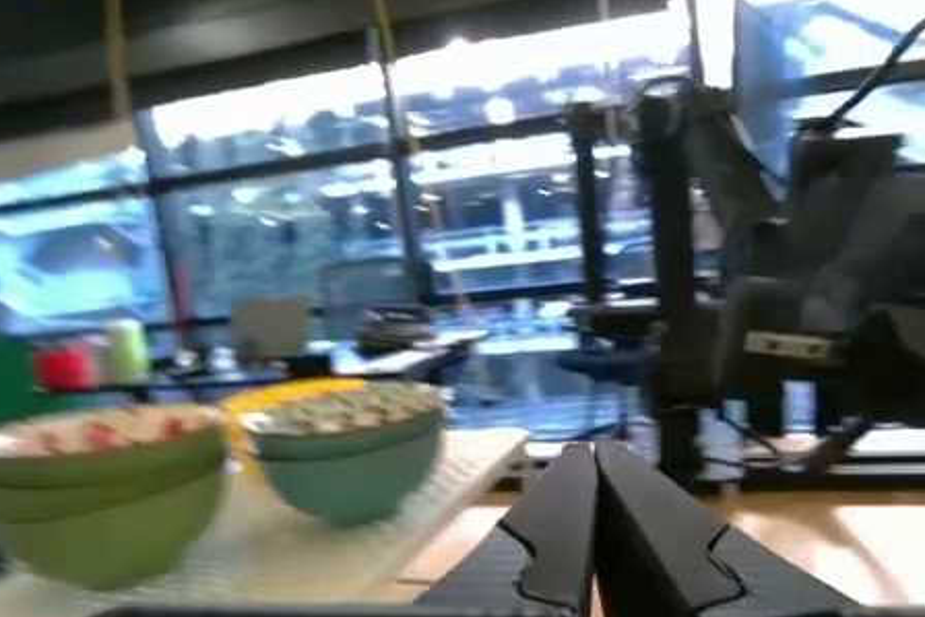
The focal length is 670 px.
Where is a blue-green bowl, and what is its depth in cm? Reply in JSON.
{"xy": [347, 488], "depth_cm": 36.6}
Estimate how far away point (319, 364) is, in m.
2.228
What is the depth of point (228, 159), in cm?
360.0
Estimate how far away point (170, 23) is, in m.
3.397
